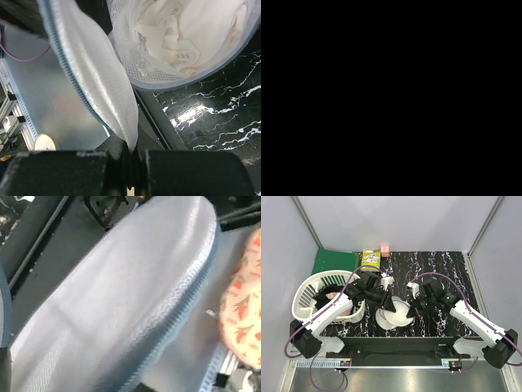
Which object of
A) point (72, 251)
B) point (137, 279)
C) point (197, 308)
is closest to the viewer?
point (137, 279)

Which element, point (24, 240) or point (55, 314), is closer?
point (55, 314)

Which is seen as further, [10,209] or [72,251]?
[72,251]

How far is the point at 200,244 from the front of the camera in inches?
4.75

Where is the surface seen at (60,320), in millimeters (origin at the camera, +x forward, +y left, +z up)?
(135, 25, -9)

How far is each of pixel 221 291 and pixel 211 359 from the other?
0.431ft

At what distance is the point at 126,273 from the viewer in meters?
0.129

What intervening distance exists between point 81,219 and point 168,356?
0.966ft

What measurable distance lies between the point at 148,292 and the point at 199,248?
0.020 metres

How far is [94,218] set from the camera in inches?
18.48

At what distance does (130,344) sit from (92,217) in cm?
37.5

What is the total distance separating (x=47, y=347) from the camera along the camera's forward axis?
132mm

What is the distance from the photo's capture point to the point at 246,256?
0.806 m

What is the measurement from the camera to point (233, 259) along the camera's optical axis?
2.623ft

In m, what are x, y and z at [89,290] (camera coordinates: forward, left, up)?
(0.135, 0.015, 0.001)

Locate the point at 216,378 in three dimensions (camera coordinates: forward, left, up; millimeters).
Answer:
(795, -165, -167)

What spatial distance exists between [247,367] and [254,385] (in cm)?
11.7

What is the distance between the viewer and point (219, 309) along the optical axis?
2.415 feet

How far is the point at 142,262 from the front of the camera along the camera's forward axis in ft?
0.421

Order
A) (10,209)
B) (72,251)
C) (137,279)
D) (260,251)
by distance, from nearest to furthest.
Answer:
1. (137,279)
2. (10,209)
3. (72,251)
4. (260,251)

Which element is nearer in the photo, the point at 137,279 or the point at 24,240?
the point at 137,279

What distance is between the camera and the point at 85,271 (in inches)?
5.60

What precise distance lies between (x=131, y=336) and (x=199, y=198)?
58 mm
